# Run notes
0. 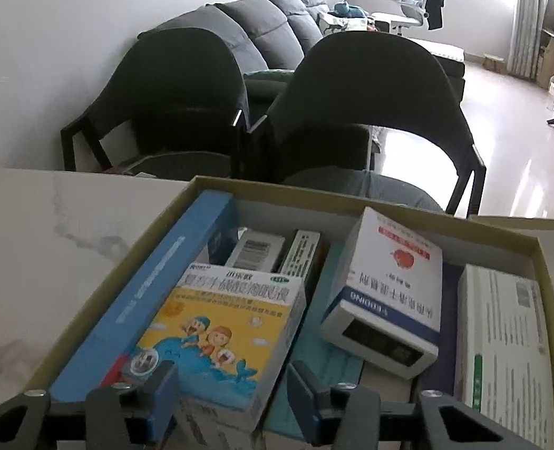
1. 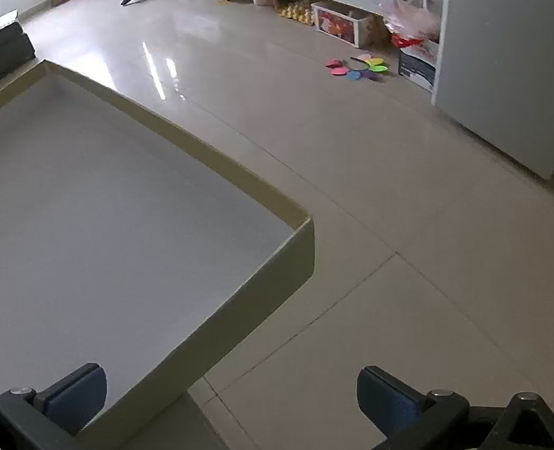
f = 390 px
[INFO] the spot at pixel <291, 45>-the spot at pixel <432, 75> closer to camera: the spot at pixel <432, 75>
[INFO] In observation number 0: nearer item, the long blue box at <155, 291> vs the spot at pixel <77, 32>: the long blue box at <155, 291>
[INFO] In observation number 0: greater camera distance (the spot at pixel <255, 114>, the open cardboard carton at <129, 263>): the spot at pixel <255, 114>
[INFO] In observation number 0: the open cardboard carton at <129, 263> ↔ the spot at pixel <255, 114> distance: 37.7 in
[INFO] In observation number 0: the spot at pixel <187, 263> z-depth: 8.6 in
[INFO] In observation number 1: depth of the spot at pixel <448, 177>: 47.2 in
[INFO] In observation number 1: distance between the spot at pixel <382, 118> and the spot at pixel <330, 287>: 29.2 in
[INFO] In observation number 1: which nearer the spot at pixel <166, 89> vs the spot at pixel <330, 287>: the spot at pixel <330, 287>
